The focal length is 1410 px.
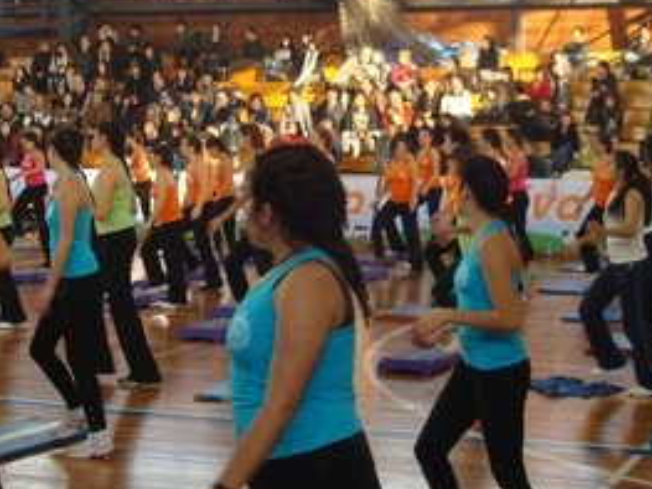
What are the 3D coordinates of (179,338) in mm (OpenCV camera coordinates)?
(-1194, 762, 11651)

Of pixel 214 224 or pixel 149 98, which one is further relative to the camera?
pixel 149 98

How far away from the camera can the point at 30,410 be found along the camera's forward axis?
28.6 ft

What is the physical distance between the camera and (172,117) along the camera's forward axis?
73.3ft

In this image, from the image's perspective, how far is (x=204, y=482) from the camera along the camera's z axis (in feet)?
22.8

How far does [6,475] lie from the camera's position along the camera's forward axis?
7.15 m

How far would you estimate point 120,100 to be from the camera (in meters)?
24.2

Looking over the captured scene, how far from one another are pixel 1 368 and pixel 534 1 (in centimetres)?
1740

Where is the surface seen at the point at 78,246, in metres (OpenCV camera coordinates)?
(-1.29, 0.01, 7.37)

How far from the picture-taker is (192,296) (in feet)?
46.6

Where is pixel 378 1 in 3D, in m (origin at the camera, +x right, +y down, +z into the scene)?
(0.92, -4.29, 24.61)

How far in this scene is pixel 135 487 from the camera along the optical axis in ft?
22.6

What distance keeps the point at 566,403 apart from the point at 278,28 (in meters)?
19.3

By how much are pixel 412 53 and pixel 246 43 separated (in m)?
3.85

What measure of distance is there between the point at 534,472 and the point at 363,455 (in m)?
4.18

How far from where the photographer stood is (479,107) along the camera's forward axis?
2178 centimetres

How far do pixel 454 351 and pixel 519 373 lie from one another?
518cm

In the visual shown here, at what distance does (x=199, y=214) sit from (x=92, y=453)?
6.54 metres

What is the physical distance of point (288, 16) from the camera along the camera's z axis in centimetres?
2728
